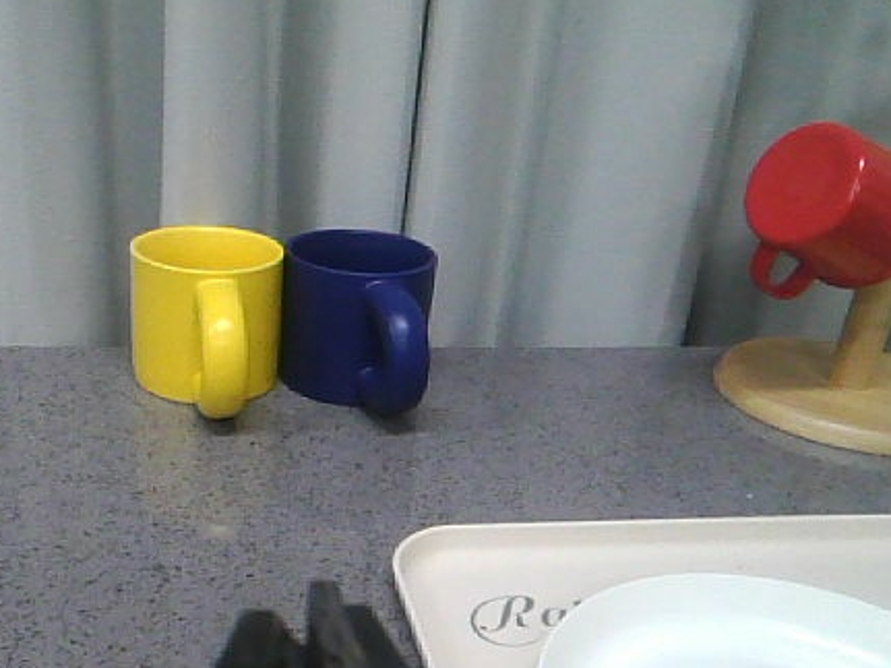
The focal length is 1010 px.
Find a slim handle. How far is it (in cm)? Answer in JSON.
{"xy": [393, 385], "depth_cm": 54.9}
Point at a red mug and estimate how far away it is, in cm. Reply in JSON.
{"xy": [840, 201], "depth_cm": 50.3}
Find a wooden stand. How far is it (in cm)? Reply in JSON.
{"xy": [848, 396], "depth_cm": 60.5}
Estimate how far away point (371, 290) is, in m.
0.55
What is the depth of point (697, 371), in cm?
65.8
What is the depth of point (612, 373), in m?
0.65
